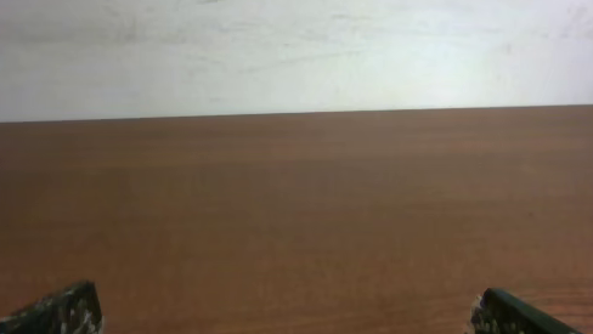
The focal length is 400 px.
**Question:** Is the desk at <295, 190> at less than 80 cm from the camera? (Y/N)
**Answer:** Y

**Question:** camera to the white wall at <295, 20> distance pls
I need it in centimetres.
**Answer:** 56.7 cm

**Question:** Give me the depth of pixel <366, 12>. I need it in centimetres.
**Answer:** 57.0 cm

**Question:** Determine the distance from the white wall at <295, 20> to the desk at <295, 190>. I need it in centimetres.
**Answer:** 26.7 cm

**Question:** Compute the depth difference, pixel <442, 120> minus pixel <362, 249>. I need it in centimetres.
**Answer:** 25.2 cm

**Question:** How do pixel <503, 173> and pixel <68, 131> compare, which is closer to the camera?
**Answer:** pixel <503, 173>

